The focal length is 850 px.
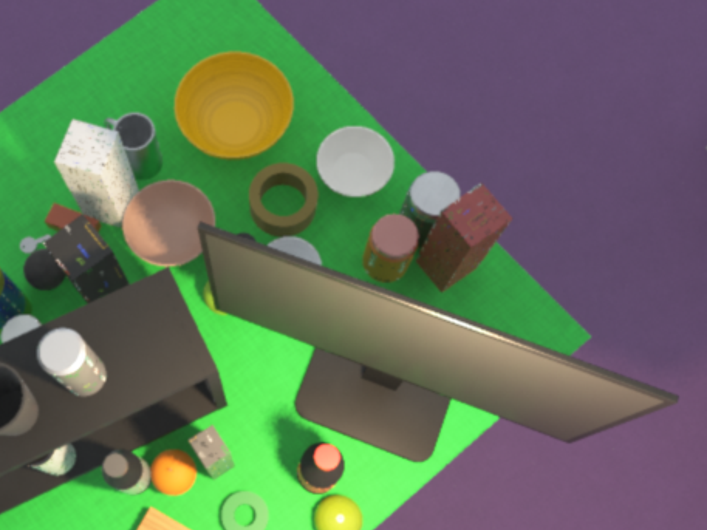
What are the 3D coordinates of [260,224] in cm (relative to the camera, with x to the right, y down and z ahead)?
(-14.9, -6.5, 136.9)

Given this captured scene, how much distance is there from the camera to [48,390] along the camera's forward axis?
101.3cm

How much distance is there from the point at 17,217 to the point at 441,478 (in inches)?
43.99

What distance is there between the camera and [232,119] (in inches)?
56.86

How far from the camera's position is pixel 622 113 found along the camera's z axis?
7.588 feet

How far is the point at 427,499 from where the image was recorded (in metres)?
1.944

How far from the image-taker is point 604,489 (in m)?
1.992

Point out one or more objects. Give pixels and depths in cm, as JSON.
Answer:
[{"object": "bowl", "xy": [355, 161], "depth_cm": 143.9}, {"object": "box", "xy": [463, 237], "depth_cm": 118.8}, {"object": "can", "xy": [71, 362], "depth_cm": 89.4}, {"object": "bottle", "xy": [321, 468], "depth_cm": 106.2}]

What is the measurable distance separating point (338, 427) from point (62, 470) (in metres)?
0.412

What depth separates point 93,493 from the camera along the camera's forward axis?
1.226 meters

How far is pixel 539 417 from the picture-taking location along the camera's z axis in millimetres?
1123

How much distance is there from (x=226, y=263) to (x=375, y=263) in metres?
0.373

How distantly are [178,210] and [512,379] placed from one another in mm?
636

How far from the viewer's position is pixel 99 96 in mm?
1441

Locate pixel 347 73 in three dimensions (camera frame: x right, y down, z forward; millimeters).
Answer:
(-19, -505, 2284)
